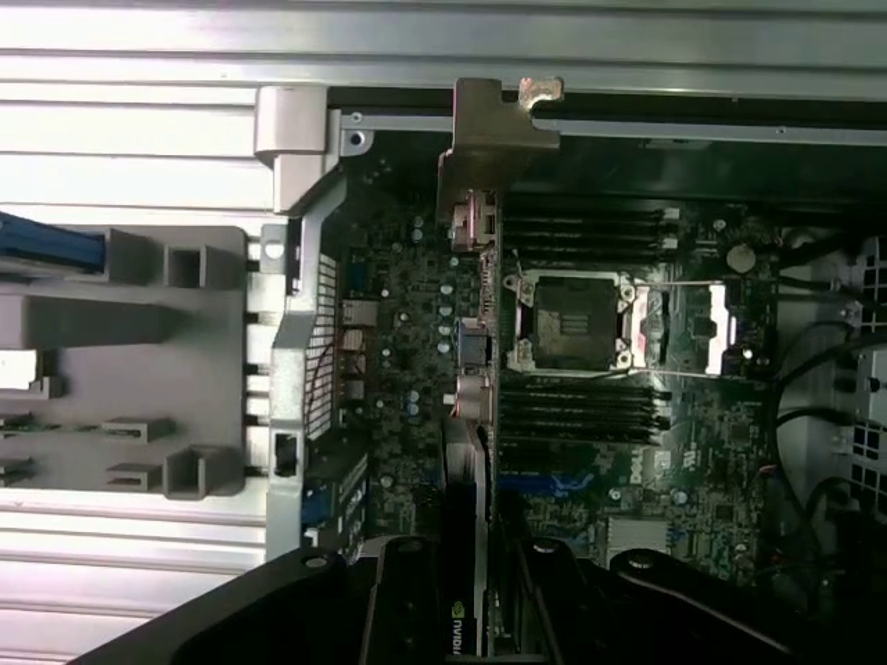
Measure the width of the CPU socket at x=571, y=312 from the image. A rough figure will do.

About 8 cm across.

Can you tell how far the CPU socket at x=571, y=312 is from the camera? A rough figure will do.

39 cm, roughly.

